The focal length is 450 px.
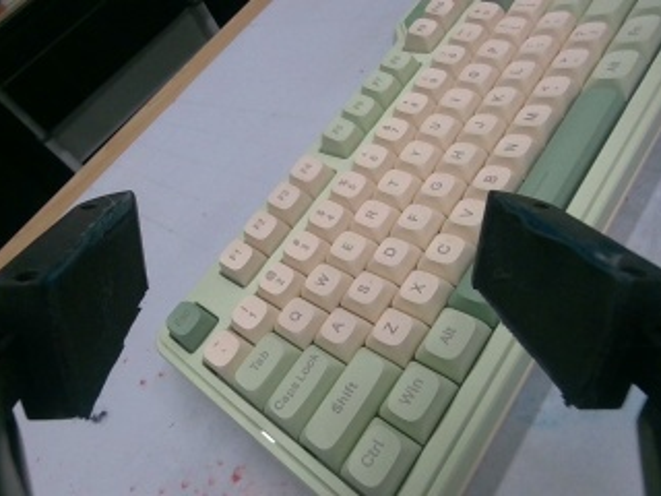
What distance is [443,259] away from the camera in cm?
17.5

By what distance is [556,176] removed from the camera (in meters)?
0.181

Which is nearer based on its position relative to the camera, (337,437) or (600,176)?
(337,437)

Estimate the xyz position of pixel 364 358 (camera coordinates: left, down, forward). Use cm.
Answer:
(-1.2, 4.0, 16.3)

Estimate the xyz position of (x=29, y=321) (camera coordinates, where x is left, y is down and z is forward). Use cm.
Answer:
(4.7, 1.1, 6.5)

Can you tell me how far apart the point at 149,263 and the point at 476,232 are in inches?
8.38

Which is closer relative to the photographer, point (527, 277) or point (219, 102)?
point (527, 277)

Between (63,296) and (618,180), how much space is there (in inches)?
7.61

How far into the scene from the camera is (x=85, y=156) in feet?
5.021

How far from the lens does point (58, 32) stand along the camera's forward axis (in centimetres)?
134.6

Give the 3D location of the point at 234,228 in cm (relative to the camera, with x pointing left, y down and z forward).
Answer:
(6.1, -1.2, 28.2)

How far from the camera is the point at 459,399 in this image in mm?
151

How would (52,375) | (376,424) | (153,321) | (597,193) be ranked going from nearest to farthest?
(52,375) < (376,424) < (597,193) < (153,321)

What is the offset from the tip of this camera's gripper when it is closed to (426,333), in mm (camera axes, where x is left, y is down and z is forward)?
(-40, 36, 59)

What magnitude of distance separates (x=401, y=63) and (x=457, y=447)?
0.196m

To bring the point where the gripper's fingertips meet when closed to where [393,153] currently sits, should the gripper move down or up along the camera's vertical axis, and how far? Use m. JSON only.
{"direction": "up", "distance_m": 0.041}

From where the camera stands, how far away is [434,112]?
0.227 meters

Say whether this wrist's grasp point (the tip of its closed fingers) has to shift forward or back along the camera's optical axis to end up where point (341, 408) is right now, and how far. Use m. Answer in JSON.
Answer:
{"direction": "forward", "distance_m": 0.047}

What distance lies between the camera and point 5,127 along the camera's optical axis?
1.337 metres

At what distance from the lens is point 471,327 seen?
0.513ft

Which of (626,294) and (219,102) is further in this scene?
(219,102)

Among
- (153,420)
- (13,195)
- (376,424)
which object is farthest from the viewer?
(13,195)

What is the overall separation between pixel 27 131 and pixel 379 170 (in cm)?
158.1

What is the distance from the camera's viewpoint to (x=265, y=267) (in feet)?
0.686

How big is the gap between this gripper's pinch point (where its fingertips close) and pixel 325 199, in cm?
11.6

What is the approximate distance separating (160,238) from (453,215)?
20.9cm

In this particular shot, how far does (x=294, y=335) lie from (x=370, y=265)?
0.140ft
